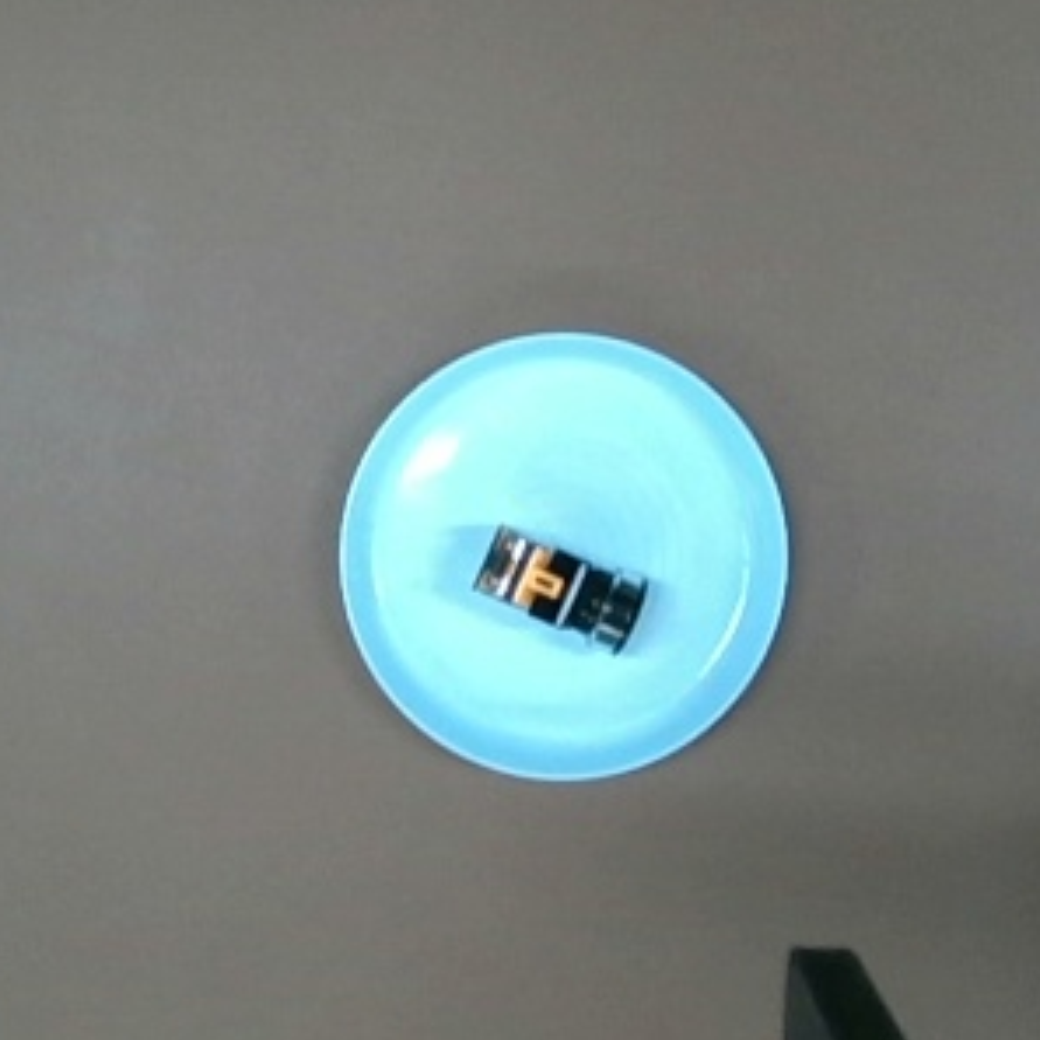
the small blue plate breadth:
18.7 cm
depth of the small blue plate:
57.6 cm
the small blue plate seen at (565, 404) ↔ the orange switch seen at (562, 586) distance:
8.2 cm
